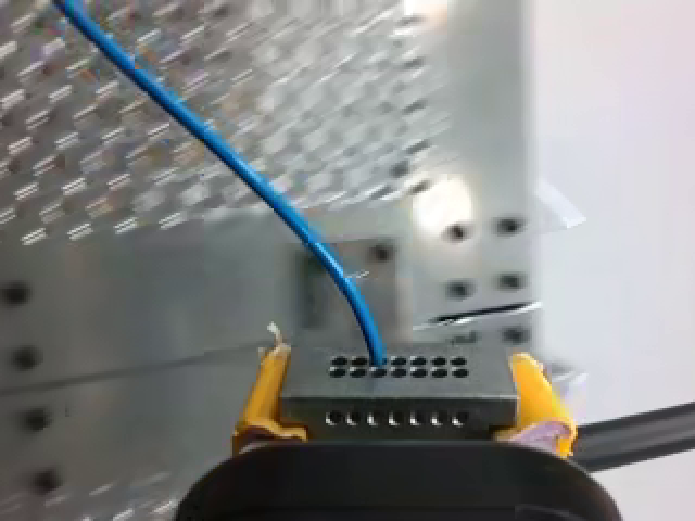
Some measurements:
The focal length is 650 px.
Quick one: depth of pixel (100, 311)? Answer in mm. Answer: Approx. 316 millimeters
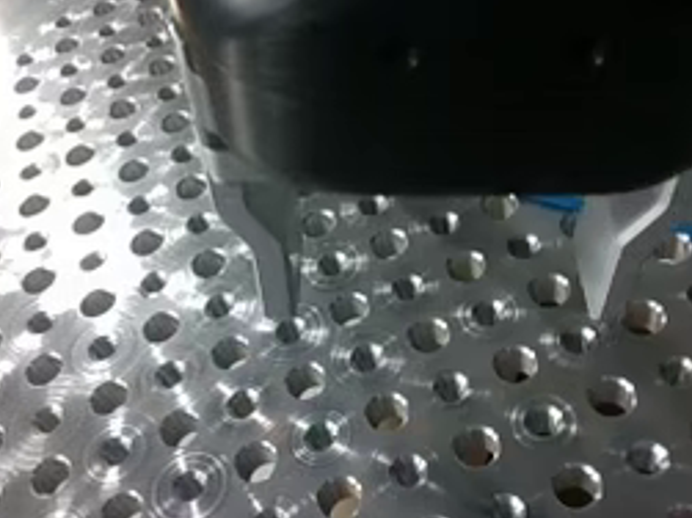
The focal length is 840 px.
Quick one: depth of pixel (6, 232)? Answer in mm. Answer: Approx. 232 millimeters
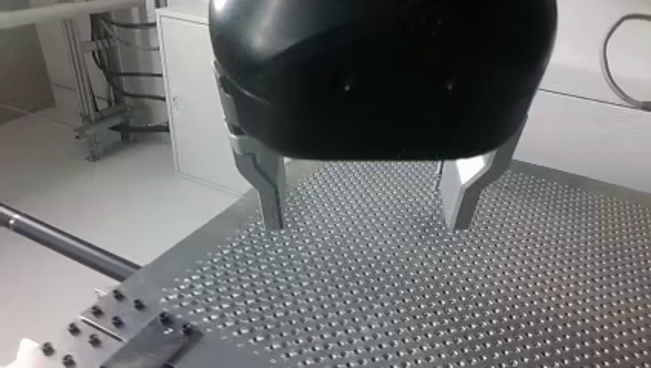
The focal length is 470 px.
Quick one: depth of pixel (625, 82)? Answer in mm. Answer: Approx. 1141 millimeters
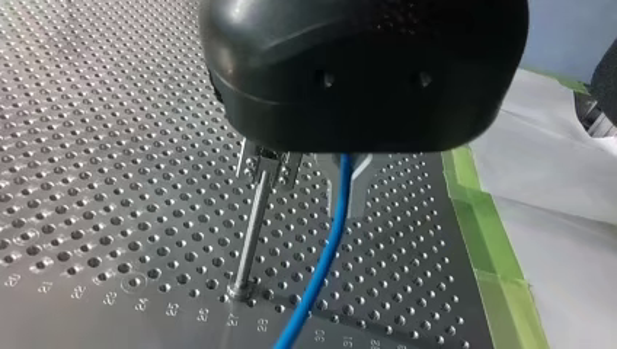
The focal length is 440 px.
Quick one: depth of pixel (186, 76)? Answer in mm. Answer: Approx. 512 millimeters
